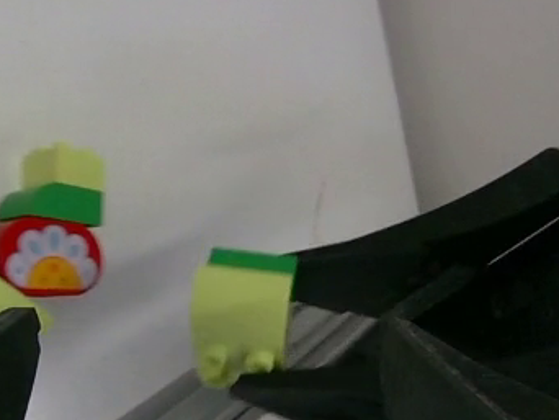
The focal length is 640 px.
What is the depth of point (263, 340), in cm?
21.3
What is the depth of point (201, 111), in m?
0.474
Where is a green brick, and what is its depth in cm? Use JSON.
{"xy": [58, 201], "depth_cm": 32.8}
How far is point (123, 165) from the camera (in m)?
0.409
